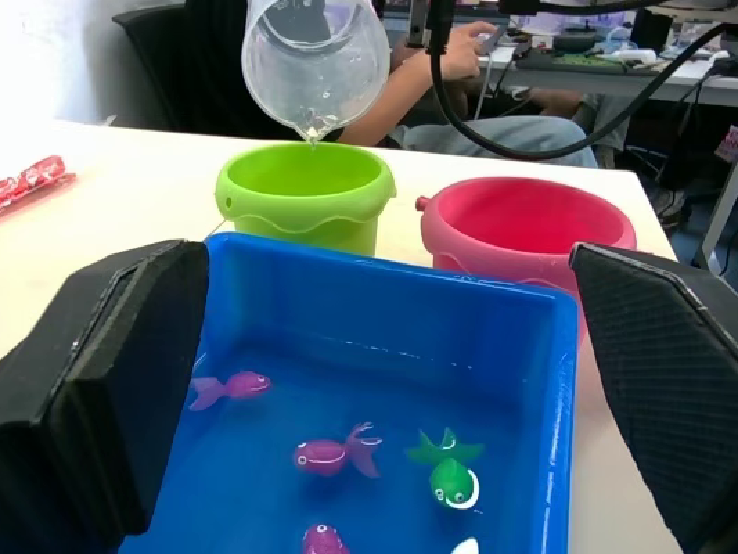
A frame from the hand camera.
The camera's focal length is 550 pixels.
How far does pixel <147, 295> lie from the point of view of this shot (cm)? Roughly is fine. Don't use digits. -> Seven centimetres.
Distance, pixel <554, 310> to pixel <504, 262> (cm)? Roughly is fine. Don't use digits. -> Three centimetres.
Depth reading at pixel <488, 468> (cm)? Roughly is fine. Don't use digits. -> Twenty-four centimetres.
